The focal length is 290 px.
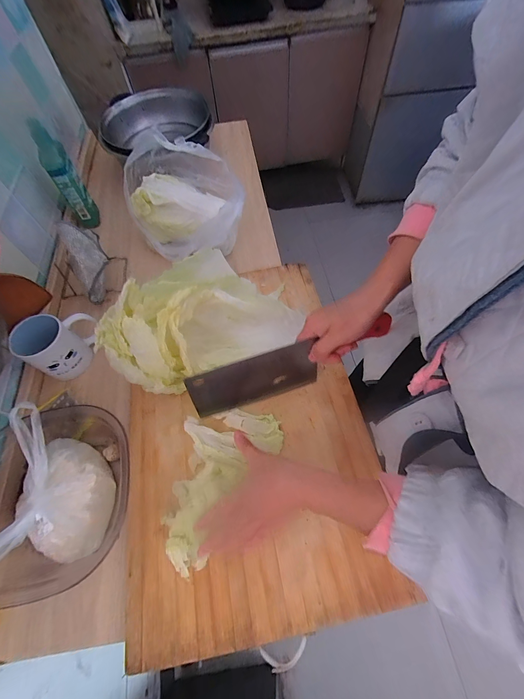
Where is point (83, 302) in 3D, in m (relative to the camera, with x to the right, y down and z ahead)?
(-0.382, -0.100, 0.615)

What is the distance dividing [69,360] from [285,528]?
0.430m

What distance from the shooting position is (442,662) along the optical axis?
982 mm

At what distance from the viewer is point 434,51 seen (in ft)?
4.048

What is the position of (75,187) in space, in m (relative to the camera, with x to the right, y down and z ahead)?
(-0.406, -0.352, 0.626)

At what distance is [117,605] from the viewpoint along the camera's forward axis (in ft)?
1.194

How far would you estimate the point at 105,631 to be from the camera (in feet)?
1.164

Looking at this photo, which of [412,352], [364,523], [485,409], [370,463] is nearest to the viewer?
[485,409]

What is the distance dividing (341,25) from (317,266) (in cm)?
112.1

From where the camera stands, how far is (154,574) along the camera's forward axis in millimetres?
365

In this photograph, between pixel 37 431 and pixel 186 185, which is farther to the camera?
pixel 186 185

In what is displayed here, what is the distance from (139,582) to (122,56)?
6.084ft

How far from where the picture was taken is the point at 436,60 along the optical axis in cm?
126.9

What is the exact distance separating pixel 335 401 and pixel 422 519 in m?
0.251

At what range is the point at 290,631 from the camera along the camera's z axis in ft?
1.077

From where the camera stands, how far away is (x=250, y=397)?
0.379 m

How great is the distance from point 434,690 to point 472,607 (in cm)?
131.1

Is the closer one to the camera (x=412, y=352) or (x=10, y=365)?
(x=412, y=352)

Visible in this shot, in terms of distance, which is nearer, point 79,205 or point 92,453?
point 92,453

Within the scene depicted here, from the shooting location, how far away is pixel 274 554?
36.6cm

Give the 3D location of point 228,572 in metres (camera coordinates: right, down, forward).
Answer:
(-0.042, 0.278, 0.358)

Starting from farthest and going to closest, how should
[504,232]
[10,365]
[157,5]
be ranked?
1. [157,5]
2. [10,365]
3. [504,232]

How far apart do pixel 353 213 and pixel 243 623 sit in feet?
6.257
